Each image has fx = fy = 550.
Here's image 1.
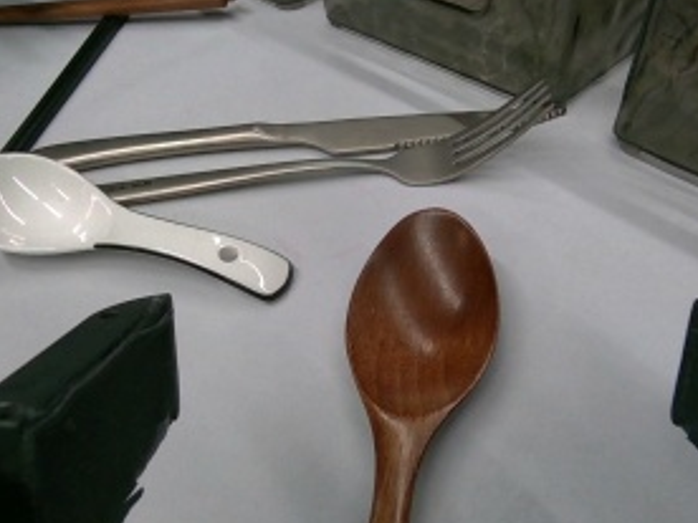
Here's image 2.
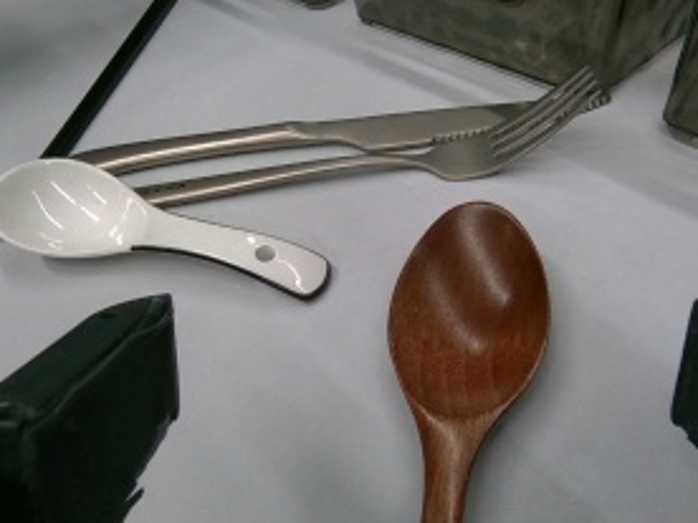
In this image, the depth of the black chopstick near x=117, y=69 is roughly 31 cm.
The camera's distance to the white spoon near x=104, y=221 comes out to 20 cm.
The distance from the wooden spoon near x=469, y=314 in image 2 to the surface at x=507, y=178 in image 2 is 7 cm.
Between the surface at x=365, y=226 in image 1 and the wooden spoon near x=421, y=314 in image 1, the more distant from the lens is the surface at x=365, y=226 in image 1.
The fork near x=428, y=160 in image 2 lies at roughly 20 cm from the camera.
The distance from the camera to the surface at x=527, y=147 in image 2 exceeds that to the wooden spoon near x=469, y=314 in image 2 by 5 cm.
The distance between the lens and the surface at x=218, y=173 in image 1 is 22 cm.
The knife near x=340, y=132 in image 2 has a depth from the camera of 22 cm.
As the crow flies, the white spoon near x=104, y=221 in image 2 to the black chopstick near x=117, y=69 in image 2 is 15 cm.
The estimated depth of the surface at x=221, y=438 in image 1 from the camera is 15 cm.
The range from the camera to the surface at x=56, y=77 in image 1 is 30 cm.
